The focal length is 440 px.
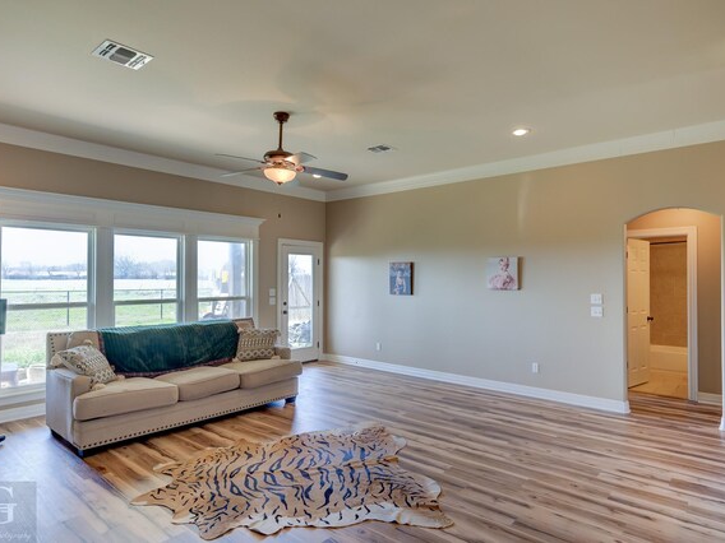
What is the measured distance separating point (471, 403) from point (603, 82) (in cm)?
364

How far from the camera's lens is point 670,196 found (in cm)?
468

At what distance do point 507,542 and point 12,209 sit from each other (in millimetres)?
5499

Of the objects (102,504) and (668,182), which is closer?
(102,504)

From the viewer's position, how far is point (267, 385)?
516 centimetres

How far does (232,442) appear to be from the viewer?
4100 millimetres

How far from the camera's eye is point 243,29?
9.29 ft

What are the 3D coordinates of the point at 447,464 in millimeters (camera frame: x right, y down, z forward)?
(689, 1565, 3559)

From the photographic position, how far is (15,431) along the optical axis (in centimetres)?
440

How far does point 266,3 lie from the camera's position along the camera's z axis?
2.56 meters

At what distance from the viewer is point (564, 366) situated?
17.6ft

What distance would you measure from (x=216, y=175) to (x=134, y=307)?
2179mm

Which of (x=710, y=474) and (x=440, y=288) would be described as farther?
(x=440, y=288)

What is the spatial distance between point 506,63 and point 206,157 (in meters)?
4.10

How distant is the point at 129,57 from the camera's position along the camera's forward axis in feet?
10.5

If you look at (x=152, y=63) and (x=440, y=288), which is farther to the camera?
(x=440, y=288)

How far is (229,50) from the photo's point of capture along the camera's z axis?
122 inches

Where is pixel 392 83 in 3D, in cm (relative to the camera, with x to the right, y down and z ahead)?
(24, -152, 356)

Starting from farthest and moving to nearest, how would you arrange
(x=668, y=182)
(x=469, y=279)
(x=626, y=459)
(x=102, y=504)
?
(x=469, y=279) > (x=668, y=182) > (x=626, y=459) > (x=102, y=504)

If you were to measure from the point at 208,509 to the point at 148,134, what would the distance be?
3.93 m

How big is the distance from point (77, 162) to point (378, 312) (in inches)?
182

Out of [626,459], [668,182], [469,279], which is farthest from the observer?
[469,279]

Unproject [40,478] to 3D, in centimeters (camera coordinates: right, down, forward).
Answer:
(-241, 155, 336)
